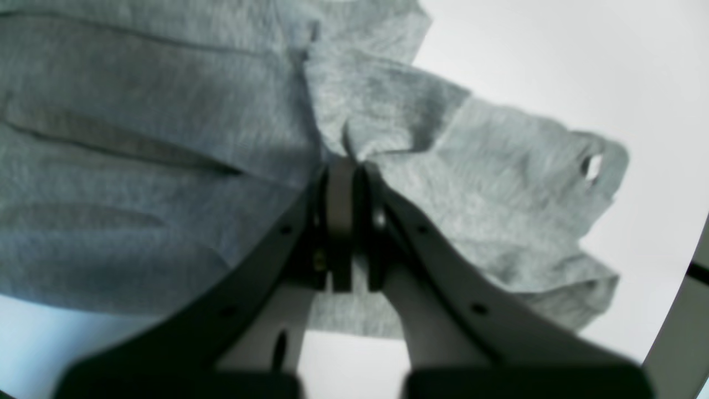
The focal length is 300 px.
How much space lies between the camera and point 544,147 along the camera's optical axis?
18.2 cm

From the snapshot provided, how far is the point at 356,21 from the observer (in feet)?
0.452

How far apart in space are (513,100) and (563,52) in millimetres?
45

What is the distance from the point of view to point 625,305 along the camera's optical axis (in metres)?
0.246

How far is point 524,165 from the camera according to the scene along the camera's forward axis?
180mm

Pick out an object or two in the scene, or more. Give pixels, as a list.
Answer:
- T-shirt (139, 111)

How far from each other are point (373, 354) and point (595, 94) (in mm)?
231

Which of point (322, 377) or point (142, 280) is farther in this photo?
point (322, 377)

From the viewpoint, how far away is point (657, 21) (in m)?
0.200

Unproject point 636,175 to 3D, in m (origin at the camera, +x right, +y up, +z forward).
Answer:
(0.207, 0.018, 0.222)

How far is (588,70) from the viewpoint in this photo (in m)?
0.197

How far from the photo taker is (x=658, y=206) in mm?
232

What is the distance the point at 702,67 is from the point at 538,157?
16.3 centimetres

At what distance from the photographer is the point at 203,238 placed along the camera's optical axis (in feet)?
0.449

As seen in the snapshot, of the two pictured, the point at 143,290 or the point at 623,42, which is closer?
the point at 143,290

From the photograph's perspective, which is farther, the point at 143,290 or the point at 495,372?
the point at 143,290

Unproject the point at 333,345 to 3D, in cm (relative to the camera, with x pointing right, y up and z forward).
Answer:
(-1.5, -9.4, 19.6)

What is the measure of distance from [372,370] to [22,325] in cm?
20.7
